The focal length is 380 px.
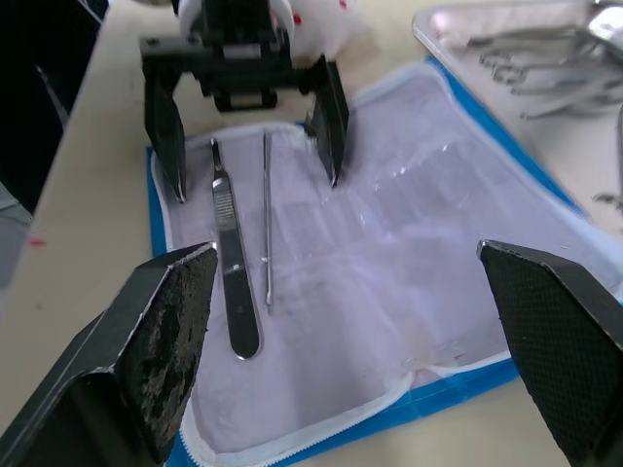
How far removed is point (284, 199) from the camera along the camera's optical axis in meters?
0.190

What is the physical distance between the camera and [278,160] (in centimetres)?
20.6

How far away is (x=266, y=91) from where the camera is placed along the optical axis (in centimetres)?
22.8

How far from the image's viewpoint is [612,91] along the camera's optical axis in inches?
10.50

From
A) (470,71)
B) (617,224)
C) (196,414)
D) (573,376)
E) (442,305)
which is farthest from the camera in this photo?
(470,71)

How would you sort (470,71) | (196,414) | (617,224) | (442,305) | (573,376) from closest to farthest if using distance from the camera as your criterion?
(573,376) → (196,414) → (442,305) → (617,224) → (470,71)

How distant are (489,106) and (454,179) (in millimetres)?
88

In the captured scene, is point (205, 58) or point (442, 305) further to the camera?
point (205, 58)

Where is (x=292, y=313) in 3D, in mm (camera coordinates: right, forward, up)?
(-7, 152, -33)

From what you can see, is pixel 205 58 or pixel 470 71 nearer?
pixel 205 58

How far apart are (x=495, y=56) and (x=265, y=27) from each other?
7.49 inches

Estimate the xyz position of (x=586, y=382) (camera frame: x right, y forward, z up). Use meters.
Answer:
(0.045, 0.062, -0.025)

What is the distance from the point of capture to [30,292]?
0.159m

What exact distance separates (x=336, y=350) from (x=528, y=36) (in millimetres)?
317

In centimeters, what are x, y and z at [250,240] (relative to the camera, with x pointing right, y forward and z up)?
(-2.7, 17.4, -0.5)

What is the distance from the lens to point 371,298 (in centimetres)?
15.8

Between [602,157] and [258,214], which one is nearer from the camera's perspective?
[258,214]

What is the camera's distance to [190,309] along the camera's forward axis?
0.255 feet

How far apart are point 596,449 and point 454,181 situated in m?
0.148

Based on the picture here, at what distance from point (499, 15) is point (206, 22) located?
9.44 inches

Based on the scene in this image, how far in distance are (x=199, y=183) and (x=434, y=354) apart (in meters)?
0.136

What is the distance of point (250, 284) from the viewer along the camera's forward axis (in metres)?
0.160

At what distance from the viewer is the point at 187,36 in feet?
0.660
